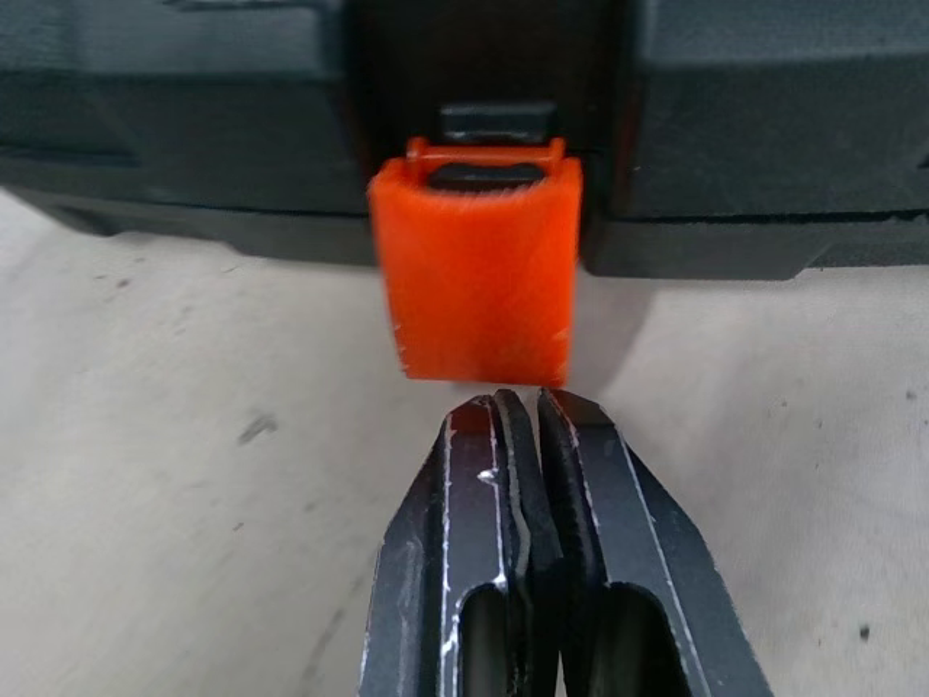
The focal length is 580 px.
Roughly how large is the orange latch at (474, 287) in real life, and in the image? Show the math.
True size ~ 3.5 cm
Endpoints: (474, 147), (474, 381)
Size in the image = 381 - 147 = 234 px
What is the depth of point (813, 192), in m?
0.073
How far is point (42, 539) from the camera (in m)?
0.102
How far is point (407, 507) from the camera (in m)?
0.069
